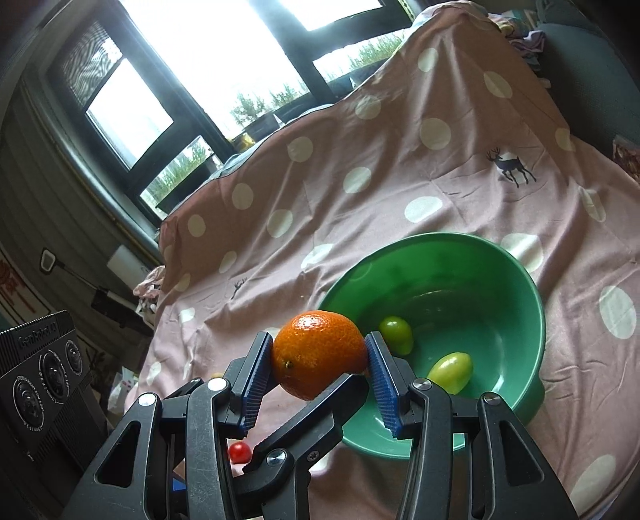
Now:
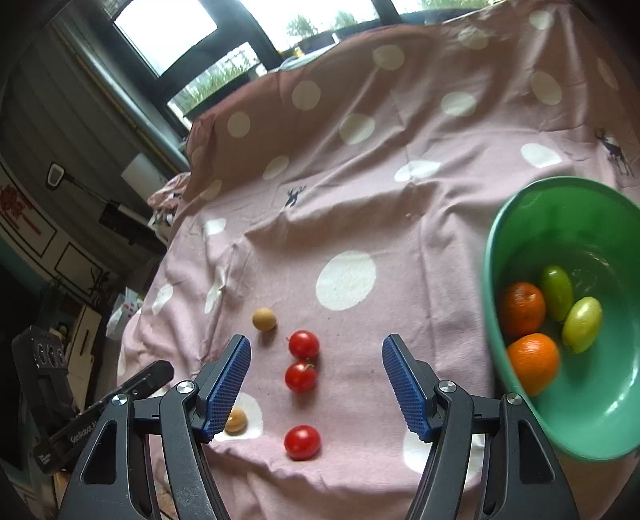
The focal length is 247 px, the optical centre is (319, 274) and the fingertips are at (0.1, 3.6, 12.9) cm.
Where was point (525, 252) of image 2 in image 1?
[379, 308]
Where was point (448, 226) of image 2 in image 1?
[318, 303]
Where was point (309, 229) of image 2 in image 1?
[242, 315]
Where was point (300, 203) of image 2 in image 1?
[237, 296]
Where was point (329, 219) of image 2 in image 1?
[254, 307]
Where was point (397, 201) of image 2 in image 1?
[293, 288]
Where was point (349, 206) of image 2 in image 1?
[265, 295]
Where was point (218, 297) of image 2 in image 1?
[189, 368]
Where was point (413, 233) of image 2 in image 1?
[305, 309]
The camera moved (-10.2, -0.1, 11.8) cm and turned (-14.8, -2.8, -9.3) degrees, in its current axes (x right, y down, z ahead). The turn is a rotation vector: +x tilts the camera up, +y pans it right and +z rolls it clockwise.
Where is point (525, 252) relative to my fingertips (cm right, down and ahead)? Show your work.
Match in image 1: (379, 308)
Lens distortion: too large to triangulate
Depth by eye ≈ 16.0 cm
Right of the camera ≈ 18.1 cm
Down from the camera ≈ -1.9 cm
Offset = (right, down, depth) - fingertips = (18.1, -1.9, 16.0) - (0.1, 3.6, 12.9) = (18.0, -5.5, 3.1) cm
Between the fingers? no
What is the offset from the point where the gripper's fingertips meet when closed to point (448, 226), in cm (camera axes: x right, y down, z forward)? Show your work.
Match in image 1: (318, 303)
Lens distortion: too large to triangulate
Depth by eye ≈ 20.0 cm
Right of the camera ≈ 11.7 cm
Down from the camera ≈ -4.4 cm
Offset = (right, down, depth) - fingertips = (11.7, -4.4, 20.0) - (0.1, 3.6, 12.9) = (11.6, -8.0, 7.1) cm
Between the fingers? no
